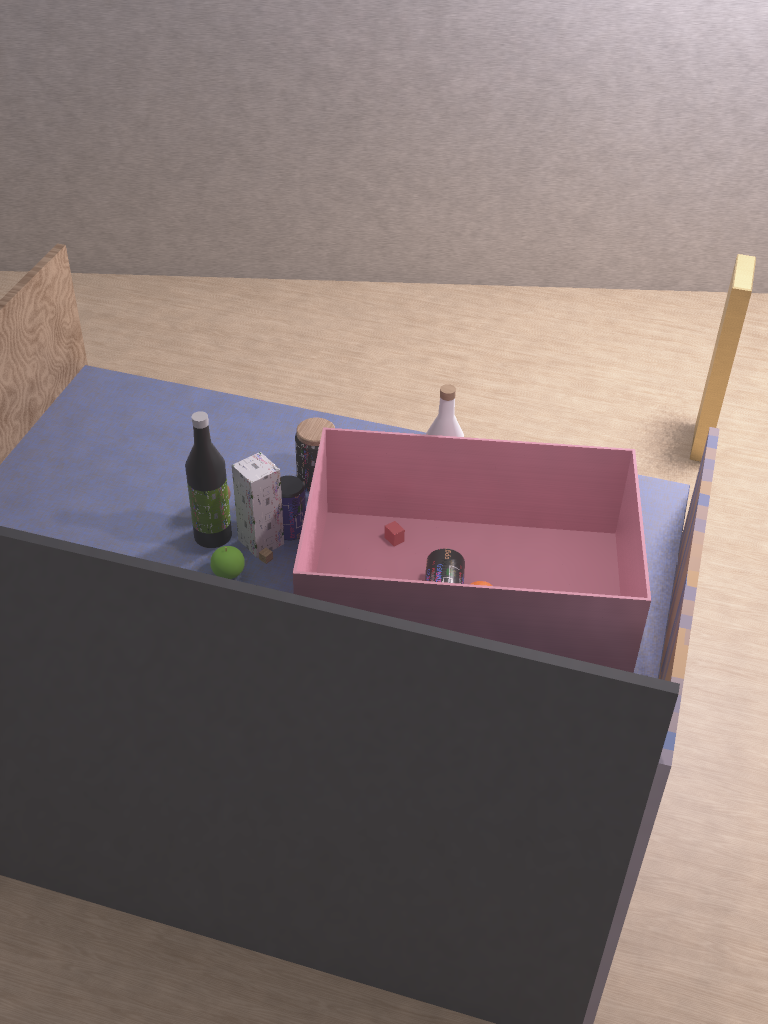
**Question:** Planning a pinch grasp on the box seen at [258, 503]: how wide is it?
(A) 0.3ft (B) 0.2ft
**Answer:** A

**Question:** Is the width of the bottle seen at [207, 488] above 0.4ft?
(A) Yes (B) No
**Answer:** B

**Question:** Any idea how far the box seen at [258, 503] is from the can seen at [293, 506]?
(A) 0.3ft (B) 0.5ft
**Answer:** A

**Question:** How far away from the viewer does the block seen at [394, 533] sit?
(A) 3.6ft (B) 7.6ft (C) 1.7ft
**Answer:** B

